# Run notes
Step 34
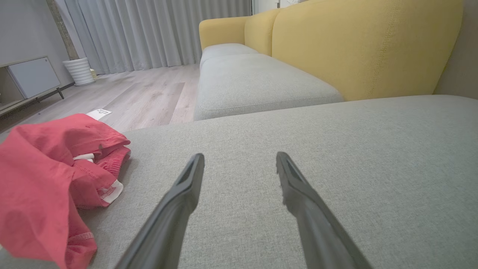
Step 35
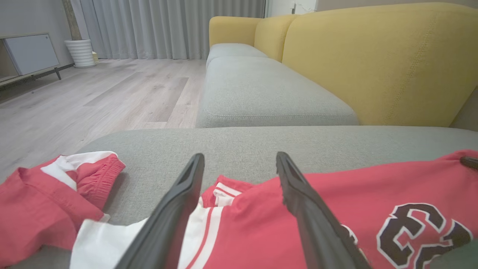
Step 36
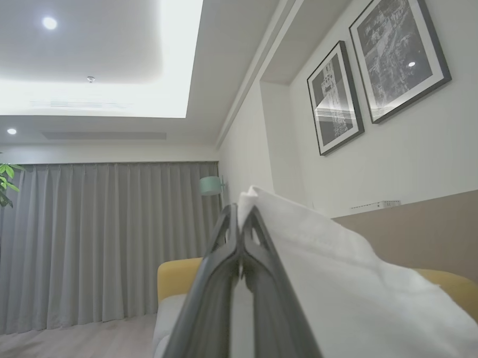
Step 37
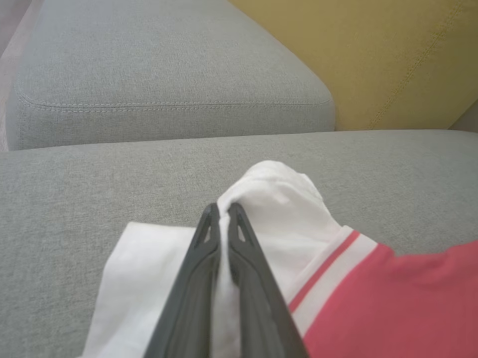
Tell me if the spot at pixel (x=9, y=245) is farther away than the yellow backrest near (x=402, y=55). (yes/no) No
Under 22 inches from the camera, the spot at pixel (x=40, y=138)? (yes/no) Yes
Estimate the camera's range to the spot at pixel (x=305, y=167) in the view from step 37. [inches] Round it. 9 inches
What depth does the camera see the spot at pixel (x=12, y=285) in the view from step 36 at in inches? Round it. 120 inches
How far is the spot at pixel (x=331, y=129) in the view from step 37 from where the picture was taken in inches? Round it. 20 inches
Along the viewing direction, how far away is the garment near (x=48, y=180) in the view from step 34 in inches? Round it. 7 inches
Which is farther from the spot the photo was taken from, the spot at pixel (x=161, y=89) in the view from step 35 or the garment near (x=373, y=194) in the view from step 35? The spot at pixel (x=161, y=89) in the view from step 35
